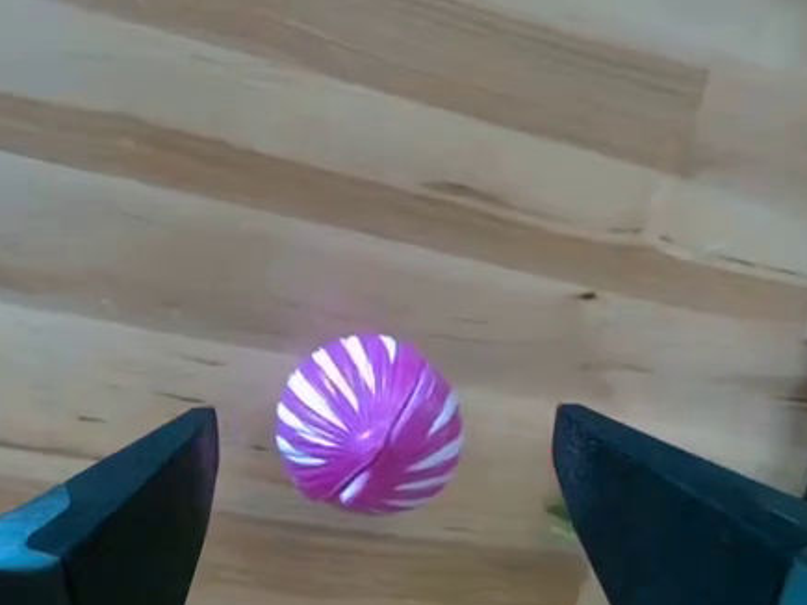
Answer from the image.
(1) How far do the arm's fingertips sit from the magenta striped vegetable?
Solution: 4.9 centimetres
